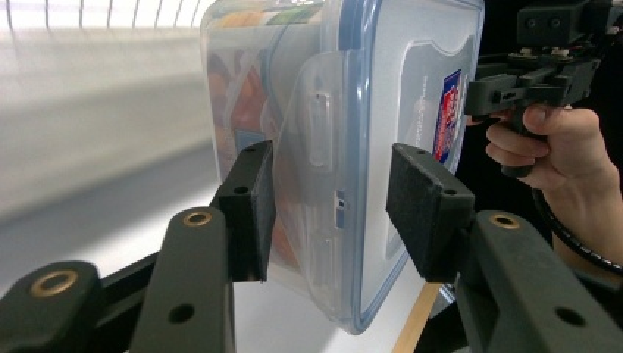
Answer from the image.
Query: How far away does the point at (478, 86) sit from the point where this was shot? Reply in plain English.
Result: Its depth is about 0.210 metres.
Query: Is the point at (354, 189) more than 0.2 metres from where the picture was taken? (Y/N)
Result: N
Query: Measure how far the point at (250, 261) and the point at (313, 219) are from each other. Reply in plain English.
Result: About 0.044 metres, straight-line.
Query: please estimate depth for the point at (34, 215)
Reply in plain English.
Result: About 0.204 metres.
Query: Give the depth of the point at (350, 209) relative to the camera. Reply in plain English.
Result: It's about 0.112 metres away.
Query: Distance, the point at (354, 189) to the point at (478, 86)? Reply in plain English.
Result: The distance is about 0.154 metres.
